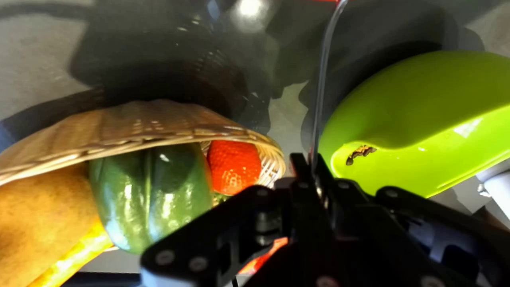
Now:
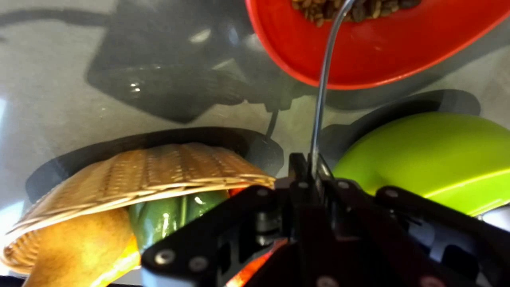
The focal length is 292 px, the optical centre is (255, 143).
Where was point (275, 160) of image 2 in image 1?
[260, 122]
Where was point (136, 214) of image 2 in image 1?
[95, 181]
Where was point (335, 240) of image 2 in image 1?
on the gripper
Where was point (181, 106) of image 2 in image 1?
[138, 50]
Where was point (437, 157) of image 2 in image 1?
[440, 95]
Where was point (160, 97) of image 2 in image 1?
[109, 37]
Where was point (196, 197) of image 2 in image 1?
[161, 155]
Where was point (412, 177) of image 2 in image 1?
[412, 120]
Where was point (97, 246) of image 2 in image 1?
[52, 220]
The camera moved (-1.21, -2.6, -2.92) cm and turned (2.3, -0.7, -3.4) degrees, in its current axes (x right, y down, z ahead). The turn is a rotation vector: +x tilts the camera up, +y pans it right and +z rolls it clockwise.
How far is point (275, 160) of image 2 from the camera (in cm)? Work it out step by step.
Match in image 1: (260, 122)
Lens distortion: small
Corrected for the turn = (260, 122) rotated by (-2.3, 0.7, 3.4) degrees = (264, 134)
Shift in y = 134 − 160 = -26 px
Pixels from centre = 134 − 143 = -9 px
Depth = (focal length × move down − pixels from centre × move ahead) / shift = (292 × (-2.6) − (-9) × (-2.92)) / (-26) = (-759.2 − 26.28) / (-26) = -785.48 / (-26) = 30.2 cm
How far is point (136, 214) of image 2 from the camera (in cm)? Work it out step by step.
Match in image 1: (95, 181)
Lens distortion: small
Corrected for the turn = (95, 181) rotated by (-2.3, 0.7, 3.4) degrees = (96, 183)
Shift in x = 96 − 136 = -40 px
Pixels from centre = 96 − 255 = -159 px
Depth = (focal length × move right − pixels from centre × move ahead) / shift = (292 × (-1.21) − (-159) × (-2.92)) / (-40) = (-353.32 − 464.28) / (-40) = -817.6 / (-40) = 20.4 cm
